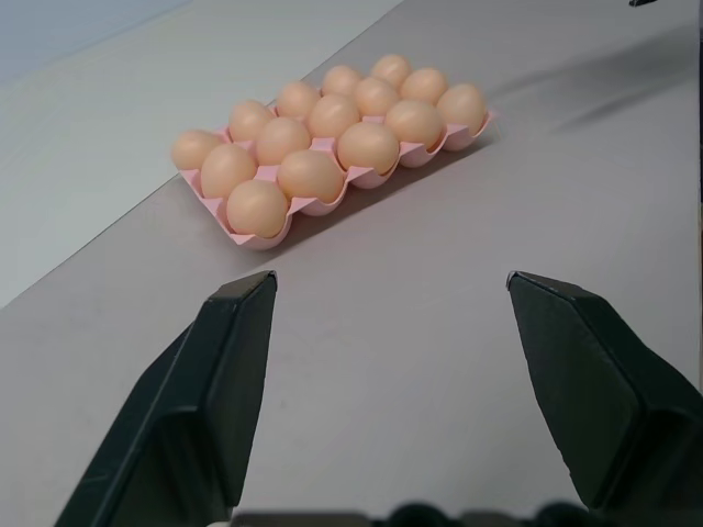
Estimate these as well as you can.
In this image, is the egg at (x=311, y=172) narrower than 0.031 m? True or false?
False
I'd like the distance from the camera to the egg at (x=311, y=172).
Around 276 mm.
